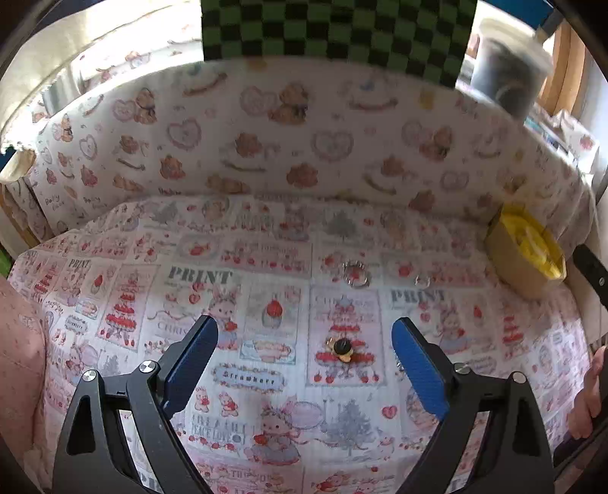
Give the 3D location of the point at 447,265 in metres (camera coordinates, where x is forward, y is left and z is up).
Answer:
(0.188, -0.135, -0.011)

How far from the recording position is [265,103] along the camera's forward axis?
5.81 inches

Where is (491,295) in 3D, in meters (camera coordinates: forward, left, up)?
(0.169, -0.184, -0.041)

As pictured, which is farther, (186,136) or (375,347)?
(186,136)

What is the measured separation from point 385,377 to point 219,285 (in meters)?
0.13

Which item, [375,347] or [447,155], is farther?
[447,155]

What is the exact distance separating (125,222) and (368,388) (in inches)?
10.67

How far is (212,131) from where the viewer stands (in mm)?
165

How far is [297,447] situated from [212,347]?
0.248 feet

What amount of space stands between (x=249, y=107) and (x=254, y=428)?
21.6 cm

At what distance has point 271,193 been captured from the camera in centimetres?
22.2

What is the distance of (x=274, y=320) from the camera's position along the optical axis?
14.9 cm

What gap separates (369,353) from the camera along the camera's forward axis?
0.460ft

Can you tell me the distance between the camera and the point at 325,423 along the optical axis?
11.0cm

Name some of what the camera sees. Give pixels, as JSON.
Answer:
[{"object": "silver ring", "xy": [356, 273]}]

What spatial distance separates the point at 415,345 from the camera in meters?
0.08

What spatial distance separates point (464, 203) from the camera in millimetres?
212

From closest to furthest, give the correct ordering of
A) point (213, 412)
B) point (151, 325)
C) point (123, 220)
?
point (213, 412) → point (151, 325) → point (123, 220)
